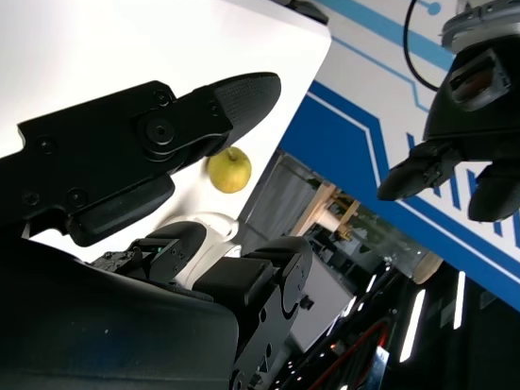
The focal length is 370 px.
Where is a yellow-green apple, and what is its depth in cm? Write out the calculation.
Pixel: (229, 170)
Endpoints: (209, 181), (250, 161)
Size in pixels = sqrt((250 - 209)^2 + (181 - 161)^2) = 46 px
Physical size ≈ 6.1 cm
Distance from the camera = focal length * physical size / size in pixels = 370 * 6.1 / 46 = 49.1 cm
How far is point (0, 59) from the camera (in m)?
0.21
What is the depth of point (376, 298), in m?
4.91
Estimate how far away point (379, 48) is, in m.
1.09
